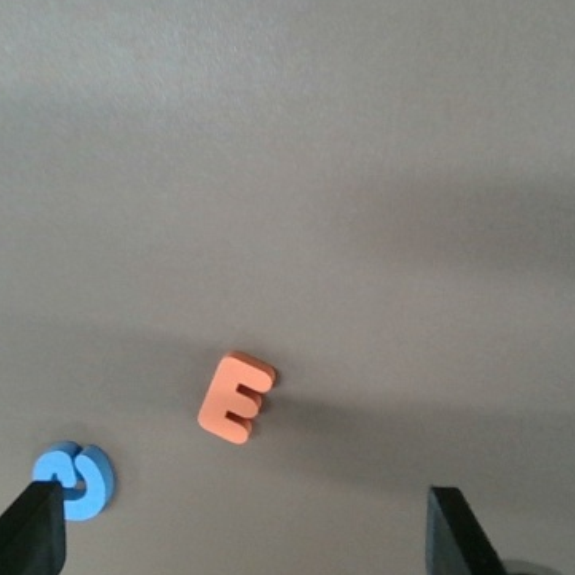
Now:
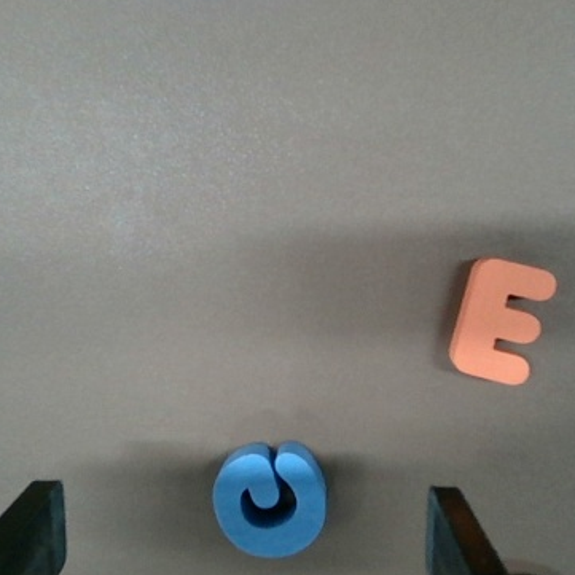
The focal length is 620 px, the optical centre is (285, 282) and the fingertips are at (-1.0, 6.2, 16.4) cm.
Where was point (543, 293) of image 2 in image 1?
[262, 387]
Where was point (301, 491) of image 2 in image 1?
[90, 482]
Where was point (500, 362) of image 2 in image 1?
[229, 427]
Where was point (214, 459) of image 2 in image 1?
[40, 445]
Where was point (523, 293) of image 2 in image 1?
[248, 384]
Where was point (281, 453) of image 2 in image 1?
[81, 453]
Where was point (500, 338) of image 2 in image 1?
[230, 411]
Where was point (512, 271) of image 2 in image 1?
[240, 368]
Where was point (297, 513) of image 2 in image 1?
[86, 495]
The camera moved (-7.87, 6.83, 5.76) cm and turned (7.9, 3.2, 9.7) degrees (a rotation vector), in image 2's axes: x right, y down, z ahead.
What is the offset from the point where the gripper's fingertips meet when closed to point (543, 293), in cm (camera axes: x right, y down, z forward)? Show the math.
In image 1: (262, 387)
Lens distortion: small
Corrected for the turn = (262, 387) rotated by (-7.9, -3.2, -9.7) degrees = (252, 483)
Shift in x = 252 - 543 = -291 px
Pixels from centre = 252 - 285 = -33 px
Depth = (focal length * move right - pixels from centre * move ahead) / shift = (620 * (-7.87) - (-33) * 5.76) / (-291) = (-4879.4 - (-190.08)) / (-291) = -4689.32 / (-291) = 16.1 cm
Right of the camera = (x - centre x) * depth / focal length = (543 - 285) * 16.1 / 620 = 6.7 cm
Down from the camera = (y - centre y) * depth / focal length = (293 - 282) * 16.1 / 620 = 0.3 cm
From the fingertips = (right, down, depth) - fingertips = (6.7, 0.3, 16.1) - (-1.0, 6.2, 16.4) = (7.7, -5.9, -0.3) cm
Between the fingers? no
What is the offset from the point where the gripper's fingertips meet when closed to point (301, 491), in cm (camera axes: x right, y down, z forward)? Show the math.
In image 1: (90, 482)
Lens distortion: small
Corrected for the turn = (90, 482) rotated by (-7.9, -3.2, -9.7) degrees = (85, 622)
Shift in x = 85 - 301 = -216 px
Pixels from centre = 85 - 285 = -200 px
Depth = (focal length * move right - pixels from centre * move ahead) / shift = (620 * (-7.87) - (-200) * 5.76) / (-216) = (-4879.4 - (-1152)) / (-216) = -3727.4 / (-216) = 17.3 cm
Right of the camera = (x - centre x) * depth / focal length = (301 - 285) * 17.3 / 620 = 0.4 cm
Down from the camera = (y - centre y) * depth / focal length = (491 - 282) * 17.3 / 620 = 5.8 cm
From the fingertips = (right, down, depth) - fingertips = (0.4, 5.8, 17.3) - (-1.0, 6.2, 16.4) = (1.4, -0.4, 0.9) cm
Between the fingers? maybe
